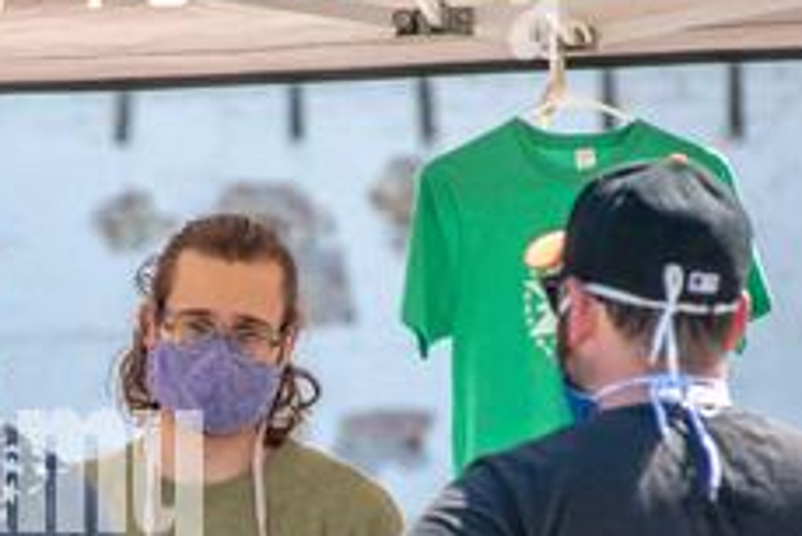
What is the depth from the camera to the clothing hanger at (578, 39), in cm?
860.5
